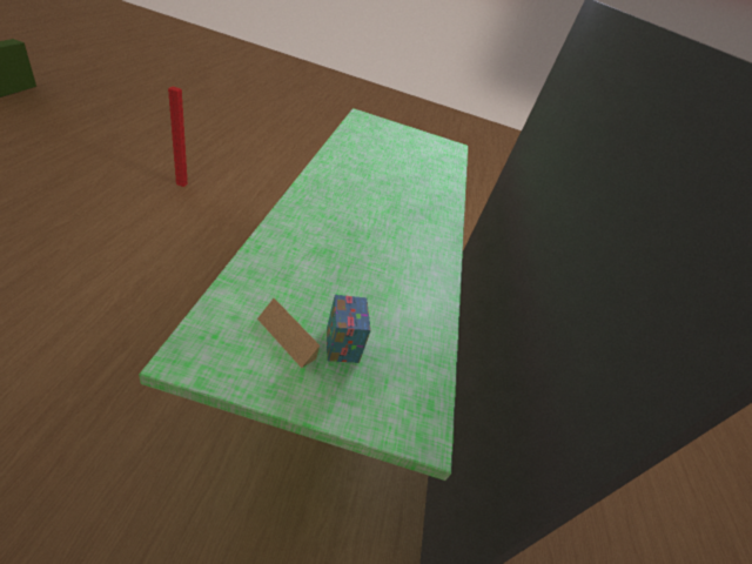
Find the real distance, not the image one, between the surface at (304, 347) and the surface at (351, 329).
~98 mm
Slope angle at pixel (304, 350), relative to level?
~50 deg
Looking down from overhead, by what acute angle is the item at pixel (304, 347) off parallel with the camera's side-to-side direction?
~45 deg
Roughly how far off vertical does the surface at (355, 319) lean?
~90 deg
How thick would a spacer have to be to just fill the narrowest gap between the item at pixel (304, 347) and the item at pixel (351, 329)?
~19 mm
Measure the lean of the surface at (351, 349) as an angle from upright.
~0 deg
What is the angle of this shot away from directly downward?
~50 deg
